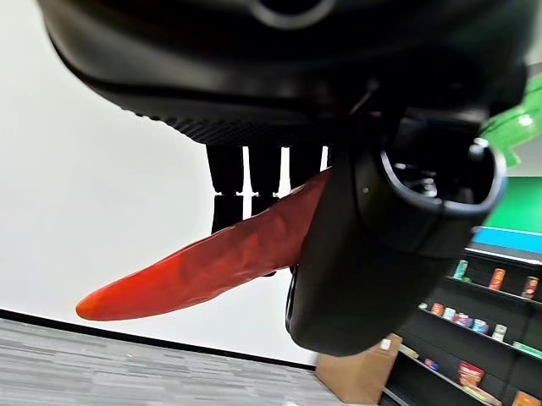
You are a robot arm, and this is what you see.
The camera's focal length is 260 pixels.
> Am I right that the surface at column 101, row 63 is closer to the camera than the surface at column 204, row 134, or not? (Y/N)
Y.
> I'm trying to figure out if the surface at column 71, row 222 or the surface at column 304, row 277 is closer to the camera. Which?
The surface at column 304, row 277.
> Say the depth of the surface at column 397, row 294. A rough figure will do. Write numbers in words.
Seven centimetres.
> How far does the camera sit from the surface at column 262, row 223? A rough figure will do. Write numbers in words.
Nine centimetres.
